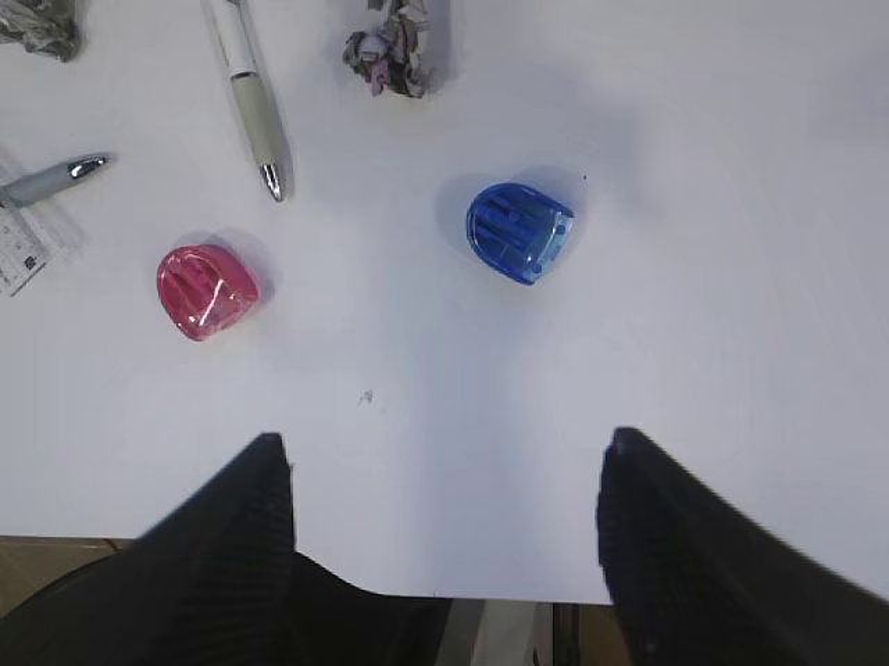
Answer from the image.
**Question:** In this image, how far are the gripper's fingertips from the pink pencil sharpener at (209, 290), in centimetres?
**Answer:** 21.1 centimetres

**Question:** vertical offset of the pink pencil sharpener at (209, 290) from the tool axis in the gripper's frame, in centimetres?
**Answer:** Down by 4.5 centimetres

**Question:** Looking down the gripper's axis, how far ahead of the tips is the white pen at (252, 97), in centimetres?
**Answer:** 20.7 centimetres

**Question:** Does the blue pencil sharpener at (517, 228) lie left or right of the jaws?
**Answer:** Right

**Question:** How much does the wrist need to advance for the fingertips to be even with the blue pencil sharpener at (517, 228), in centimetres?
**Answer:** 16.3 centimetres

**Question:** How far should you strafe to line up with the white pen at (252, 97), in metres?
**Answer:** Left by 0.077 metres

